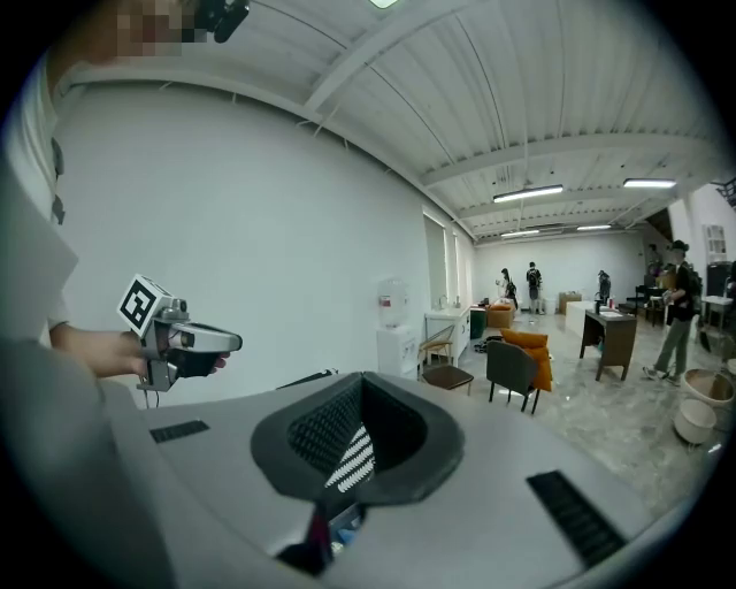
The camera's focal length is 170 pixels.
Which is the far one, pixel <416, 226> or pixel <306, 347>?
It's pixel <416, 226>.
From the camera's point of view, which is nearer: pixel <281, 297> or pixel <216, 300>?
Pixel <216, 300>.
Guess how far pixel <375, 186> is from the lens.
1.88 meters or so.
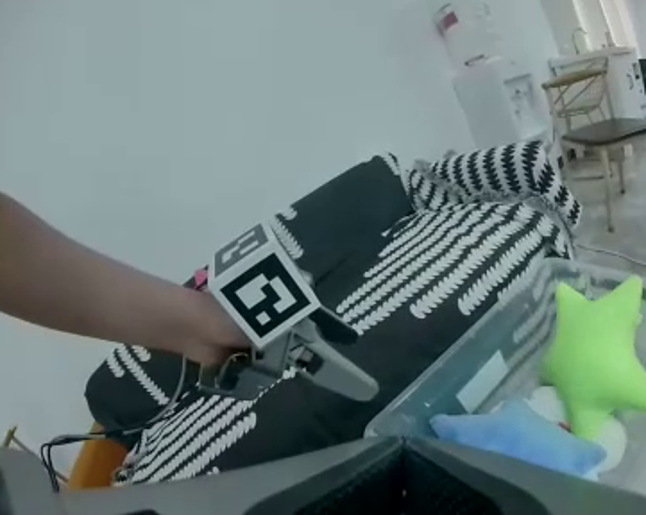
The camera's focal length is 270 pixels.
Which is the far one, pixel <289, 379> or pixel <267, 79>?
It's pixel <267, 79>.
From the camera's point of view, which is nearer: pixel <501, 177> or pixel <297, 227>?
Pixel <501, 177>.
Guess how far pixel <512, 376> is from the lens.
0.54 meters or so.
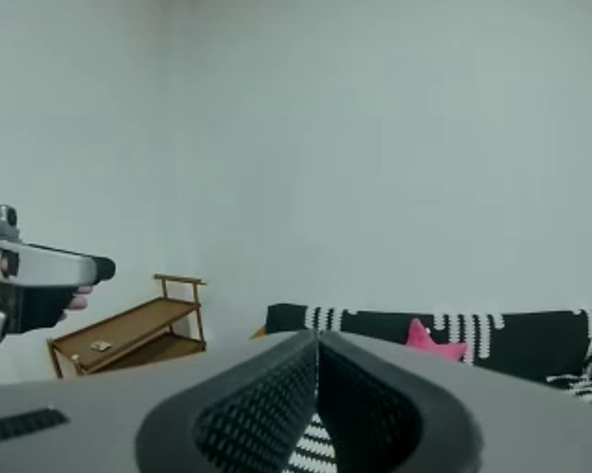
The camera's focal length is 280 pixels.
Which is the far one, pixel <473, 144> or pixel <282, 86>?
It's pixel <282, 86>.
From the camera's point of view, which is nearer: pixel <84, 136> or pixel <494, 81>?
Pixel <494, 81>.
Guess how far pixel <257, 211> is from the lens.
1.45 meters or so.
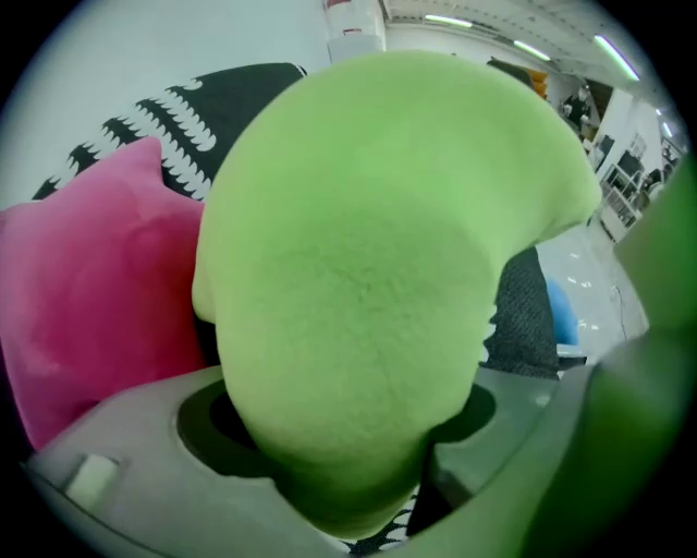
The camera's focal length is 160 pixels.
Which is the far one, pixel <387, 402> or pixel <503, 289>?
It's pixel <503, 289>.
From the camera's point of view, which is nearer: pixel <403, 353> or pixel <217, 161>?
Pixel <403, 353>.
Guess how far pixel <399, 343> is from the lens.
0.05 meters or so.
